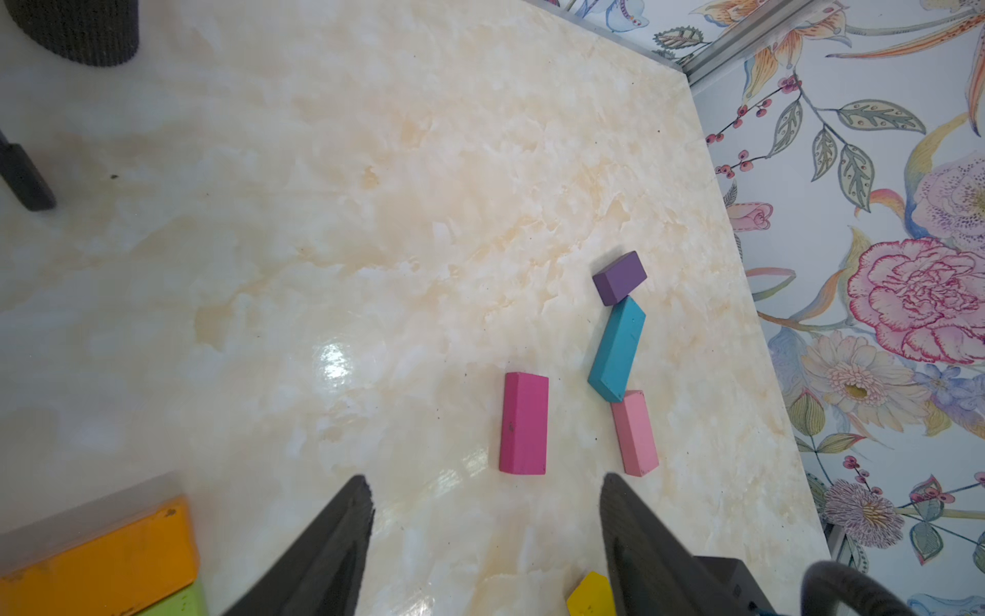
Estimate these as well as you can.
How far does the camera sit from the purple block seen at (x=624, y=274)?
=> Roughly 323 mm from the viewpoint.
Tell me if the long teal block seen at (x=621, y=339) would slide into a 20 mm opening without touching the sides. Answer yes or no.
=> No.
I'm about to grab the pink block seen at (x=525, y=399). How wide is it?
=> Roughly 31 mm.
How far off is the long teal block seen at (x=621, y=339) from whoever took this picture?
=> Roughly 300 mm.
